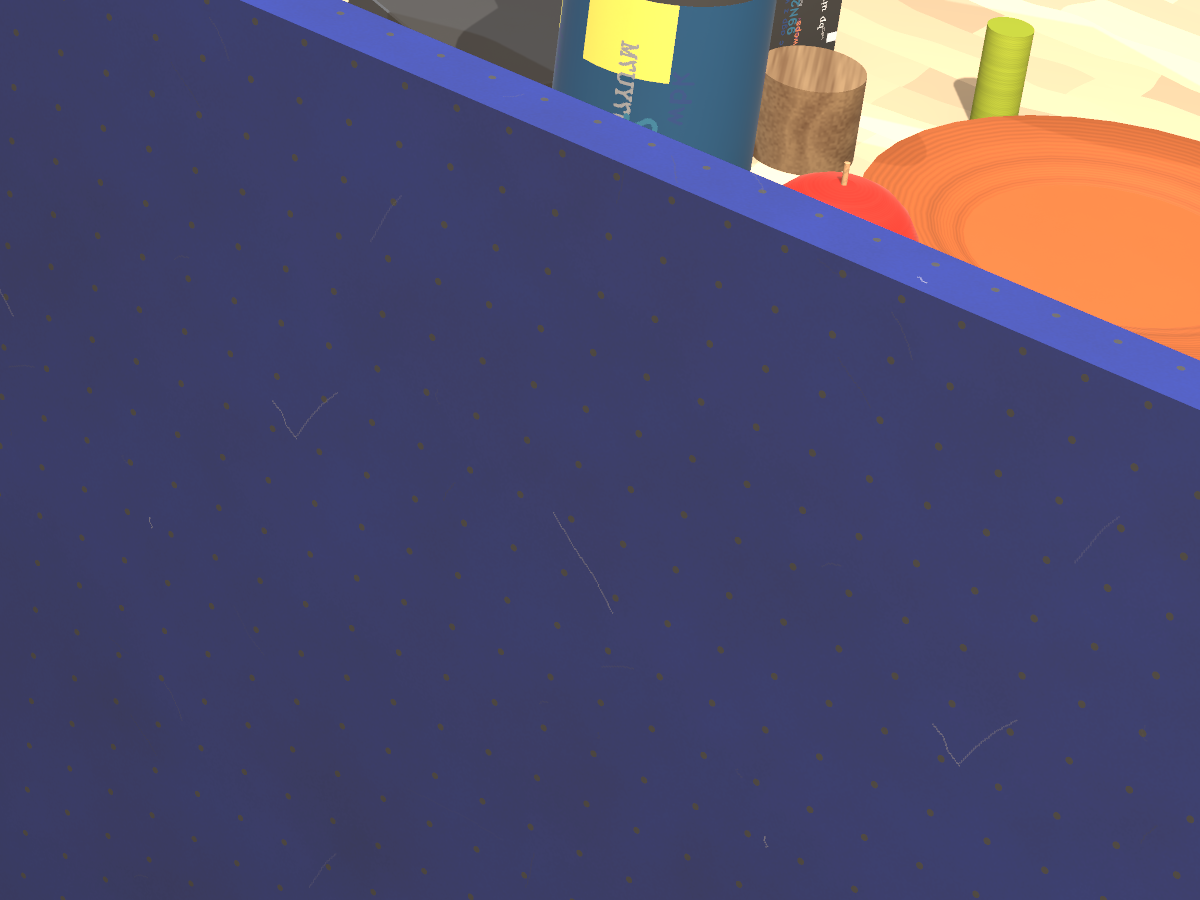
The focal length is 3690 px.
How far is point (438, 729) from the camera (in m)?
0.972
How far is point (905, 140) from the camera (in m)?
1.728
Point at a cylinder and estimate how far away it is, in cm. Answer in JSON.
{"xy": [1002, 68], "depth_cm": 176.4}
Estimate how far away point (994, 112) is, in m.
1.776
